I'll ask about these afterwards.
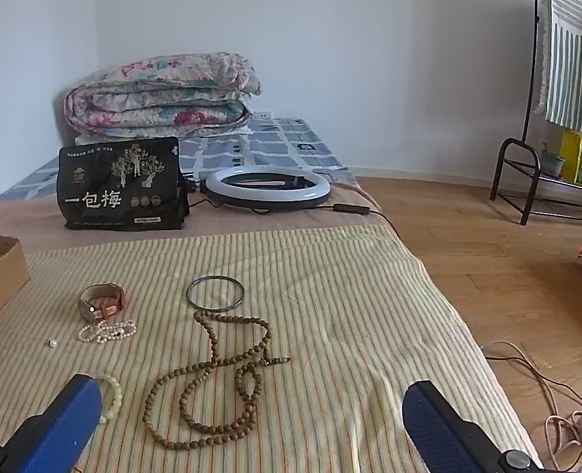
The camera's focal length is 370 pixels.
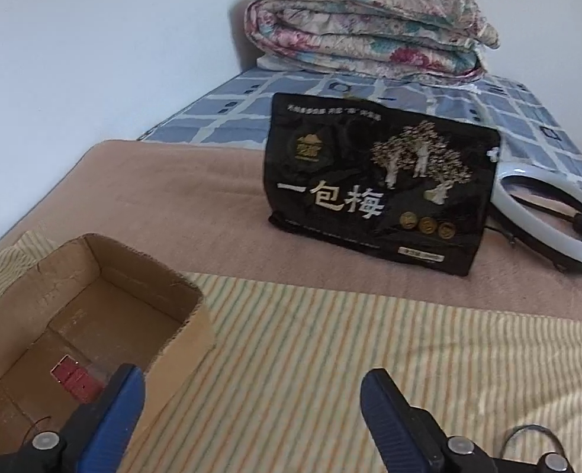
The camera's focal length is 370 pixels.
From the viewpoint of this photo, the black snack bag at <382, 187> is 0.352m away.
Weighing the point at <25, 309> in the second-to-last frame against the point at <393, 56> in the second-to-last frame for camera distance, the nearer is the point at <25, 309> in the second-to-last frame.
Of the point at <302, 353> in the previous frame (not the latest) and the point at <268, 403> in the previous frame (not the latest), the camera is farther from the point at <302, 353> in the previous frame (not the latest).
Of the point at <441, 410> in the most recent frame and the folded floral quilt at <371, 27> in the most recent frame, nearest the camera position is the point at <441, 410> in the most recent frame.
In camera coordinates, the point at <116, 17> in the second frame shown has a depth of 0.562m.
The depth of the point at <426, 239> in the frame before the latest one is 1.345m.
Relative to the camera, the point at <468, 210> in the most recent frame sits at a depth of 0.316m.
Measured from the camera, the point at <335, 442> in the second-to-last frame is 0.261m away.
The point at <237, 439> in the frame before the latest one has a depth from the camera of 0.257m.
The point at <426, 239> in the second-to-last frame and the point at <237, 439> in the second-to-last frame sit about 1.237m from each other.
